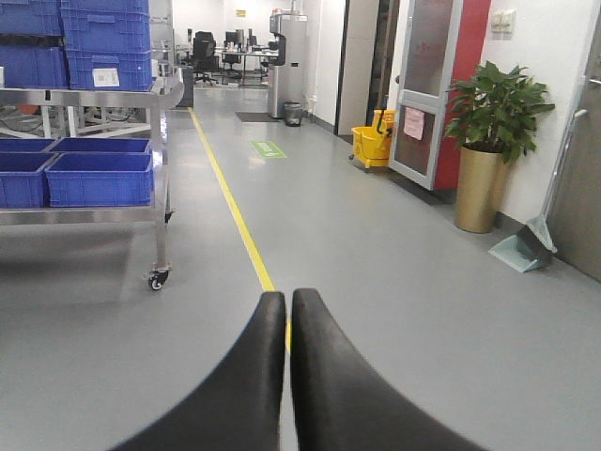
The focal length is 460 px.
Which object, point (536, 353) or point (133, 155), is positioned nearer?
point (536, 353)

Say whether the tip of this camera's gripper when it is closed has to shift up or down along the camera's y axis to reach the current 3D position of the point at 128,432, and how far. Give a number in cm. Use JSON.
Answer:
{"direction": "down", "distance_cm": 62.2}

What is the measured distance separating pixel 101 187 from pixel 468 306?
1.68 metres

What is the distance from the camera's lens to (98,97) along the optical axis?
1755mm

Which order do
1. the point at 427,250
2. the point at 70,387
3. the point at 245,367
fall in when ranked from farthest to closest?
the point at 427,250 > the point at 70,387 > the point at 245,367

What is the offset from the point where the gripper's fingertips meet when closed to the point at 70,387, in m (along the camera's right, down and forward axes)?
(-0.705, 0.554, 1.370)

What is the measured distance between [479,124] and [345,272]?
1.25 metres

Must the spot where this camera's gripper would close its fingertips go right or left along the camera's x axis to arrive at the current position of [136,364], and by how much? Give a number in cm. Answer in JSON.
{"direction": "left", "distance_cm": 53.7}

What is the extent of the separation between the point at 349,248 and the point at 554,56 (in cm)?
155.5

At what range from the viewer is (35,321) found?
180.5 centimetres

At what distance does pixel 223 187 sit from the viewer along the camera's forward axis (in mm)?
3482

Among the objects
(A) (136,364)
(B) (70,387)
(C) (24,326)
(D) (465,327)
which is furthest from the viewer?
(D) (465,327)

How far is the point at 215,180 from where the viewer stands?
361.2 centimetres

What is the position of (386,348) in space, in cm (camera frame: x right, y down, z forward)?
(36.1, 54.9, 178.2)

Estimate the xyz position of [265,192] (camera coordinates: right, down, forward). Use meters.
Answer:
(-0.198, -0.093, 3.441)

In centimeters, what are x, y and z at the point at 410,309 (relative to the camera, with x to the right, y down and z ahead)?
(52.4, 46.3, 205.6)

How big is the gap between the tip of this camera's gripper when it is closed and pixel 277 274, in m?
2.17

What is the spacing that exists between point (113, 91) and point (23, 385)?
105.9 cm

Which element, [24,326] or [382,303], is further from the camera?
[382,303]

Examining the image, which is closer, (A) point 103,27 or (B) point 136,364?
(B) point 136,364

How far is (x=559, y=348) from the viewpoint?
6.119 ft

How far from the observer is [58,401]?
1431mm

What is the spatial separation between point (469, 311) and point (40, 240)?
2.17 metres

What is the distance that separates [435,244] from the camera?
107.89 inches

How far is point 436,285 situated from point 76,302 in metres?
1.64

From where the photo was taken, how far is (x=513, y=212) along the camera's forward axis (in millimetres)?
2909

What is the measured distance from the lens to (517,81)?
2728mm
